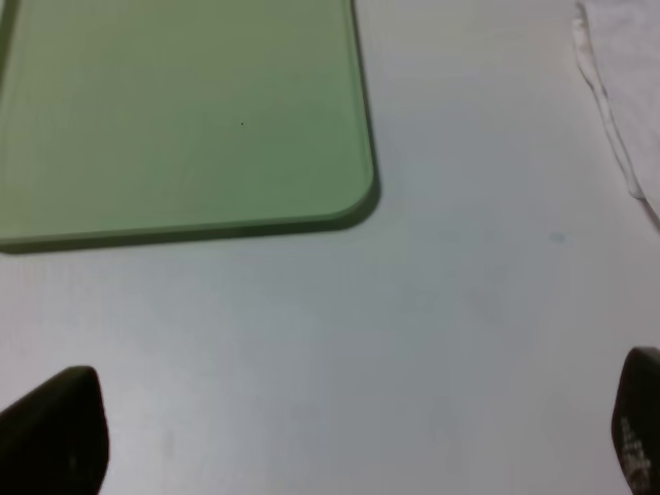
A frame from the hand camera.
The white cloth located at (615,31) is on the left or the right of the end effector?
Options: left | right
right
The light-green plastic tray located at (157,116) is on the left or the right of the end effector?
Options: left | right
left
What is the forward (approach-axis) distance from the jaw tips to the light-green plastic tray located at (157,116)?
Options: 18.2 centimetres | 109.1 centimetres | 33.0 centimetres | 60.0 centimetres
33.0 centimetres
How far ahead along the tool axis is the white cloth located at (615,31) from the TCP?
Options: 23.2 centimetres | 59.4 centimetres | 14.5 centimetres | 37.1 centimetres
37.1 centimetres
